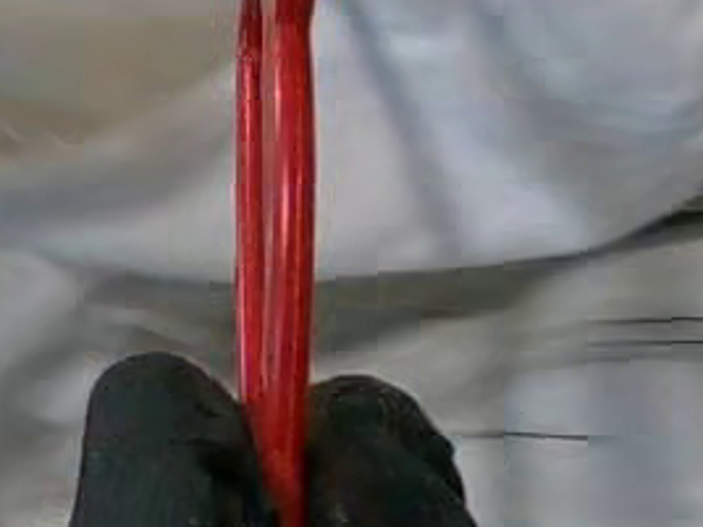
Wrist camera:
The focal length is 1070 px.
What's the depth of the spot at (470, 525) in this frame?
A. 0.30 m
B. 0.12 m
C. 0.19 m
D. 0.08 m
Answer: D.
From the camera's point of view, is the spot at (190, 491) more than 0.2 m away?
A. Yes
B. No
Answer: B.
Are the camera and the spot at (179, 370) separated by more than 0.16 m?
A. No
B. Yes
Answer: A.
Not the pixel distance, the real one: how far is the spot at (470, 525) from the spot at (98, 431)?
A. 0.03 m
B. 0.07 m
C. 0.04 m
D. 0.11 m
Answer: A.
